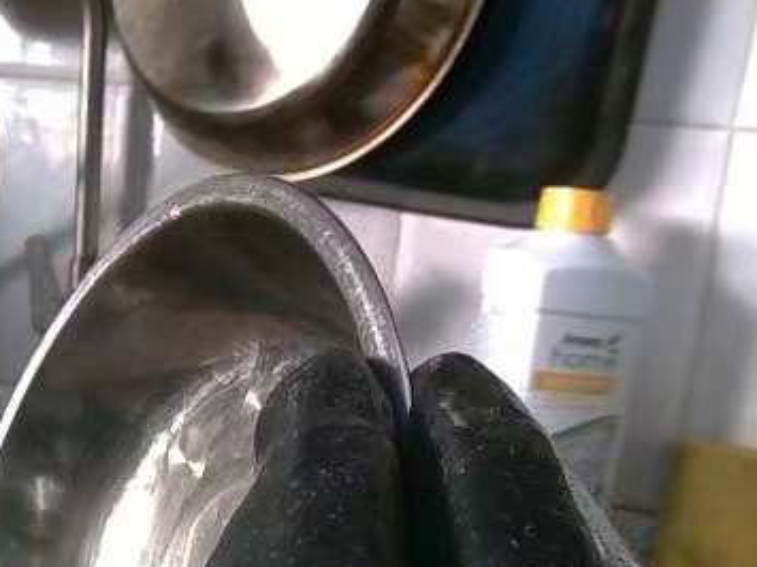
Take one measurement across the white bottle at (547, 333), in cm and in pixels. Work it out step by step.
Real size ~ 8.4 cm
Edges: (479, 320), (636, 352)
Apparent size = sqrt((636 - 479)**2 + (352 - 320)**2) = 160 px
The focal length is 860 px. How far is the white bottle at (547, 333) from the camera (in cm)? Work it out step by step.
Distance = focal length * real size / apparent size = 860 * 8.4 / 160 = 45.1 cm
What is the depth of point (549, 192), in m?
0.463
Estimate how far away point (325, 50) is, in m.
0.464
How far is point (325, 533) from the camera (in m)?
0.063
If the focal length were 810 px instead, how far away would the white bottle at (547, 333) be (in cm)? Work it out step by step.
Distance = focal length * real size / apparent size = 810 * 8.4 / 160 = 42.5 cm
